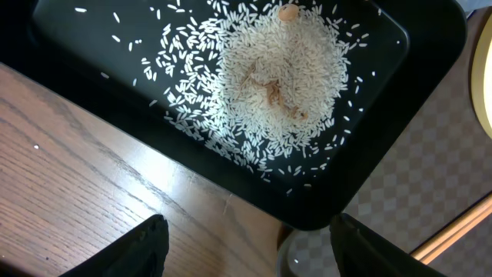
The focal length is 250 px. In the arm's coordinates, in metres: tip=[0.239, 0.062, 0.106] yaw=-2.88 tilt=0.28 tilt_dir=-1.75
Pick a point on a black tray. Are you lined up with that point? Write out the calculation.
Black tray: at (431, 20)
Where the gripper would land: (230, 150)
Error right in the image ≈ 0.143 m
Error up in the image ≈ 0.100 m
Image right, in the arm's axes = (cos(yaw), sin(yaw)) = (cos(-2.88), sin(-2.88)) = (-0.966, -0.259)
Image up, in the arm's axes = (-sin(yaw), cos(yaw)) = (0.259, -0.966)
Move = error right * image right + error up * image up = 0.143 * (-0.966, -0.259) + 0.100 * (0.259, -0.966) = (-0.112, -0.134) m
Goal = tip + move = (0.239, 0.062) + (-0.112, -0.134) = (0.127, -0.072) m
Distance to move = sqrt((-0.112)^2 + (-0.134)^2) = 0.175 m
Lined up (within 0.02 m)? 0.175 >= 0.02, so no
